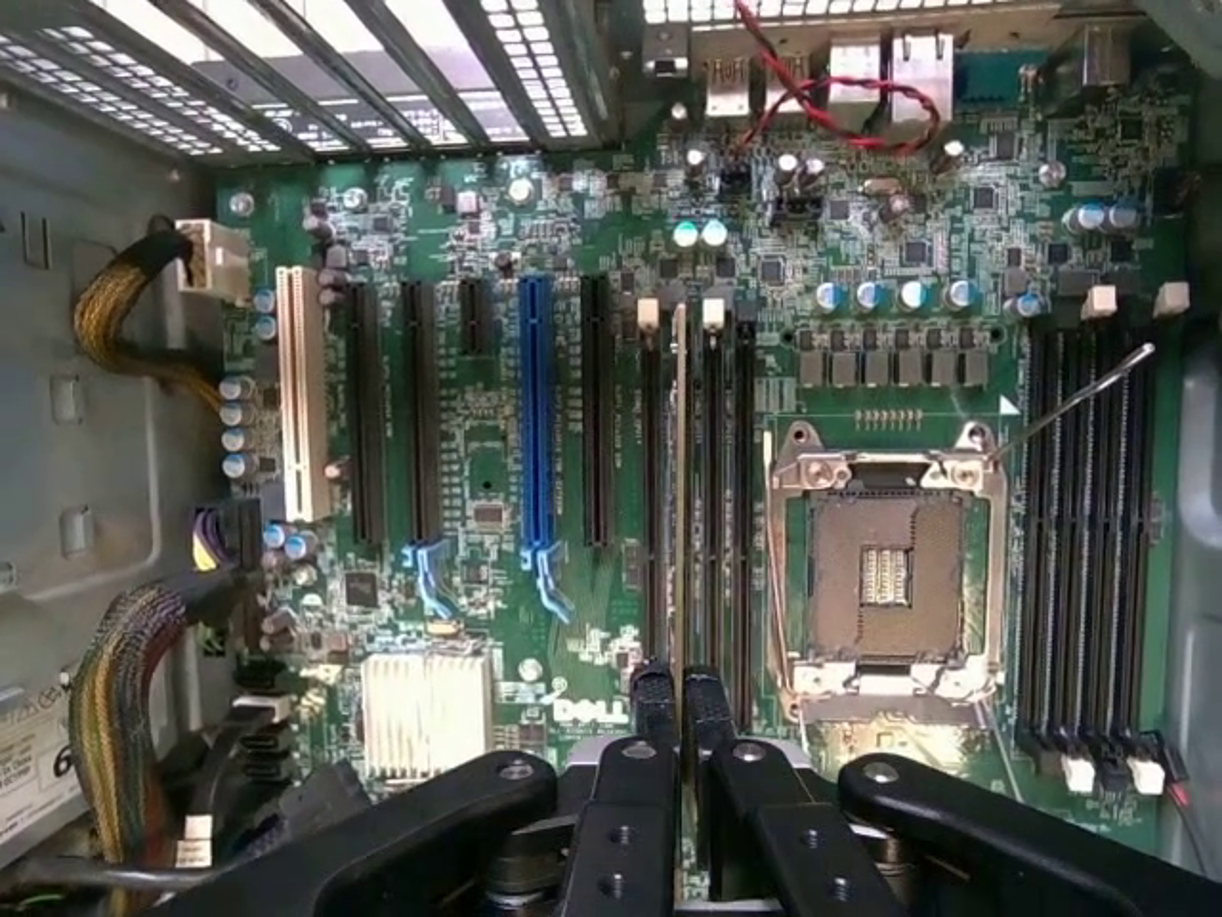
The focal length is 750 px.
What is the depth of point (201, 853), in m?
0.228
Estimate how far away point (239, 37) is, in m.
0.175
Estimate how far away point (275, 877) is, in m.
0.077
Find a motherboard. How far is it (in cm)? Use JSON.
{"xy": [707, 501], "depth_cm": 25.1}
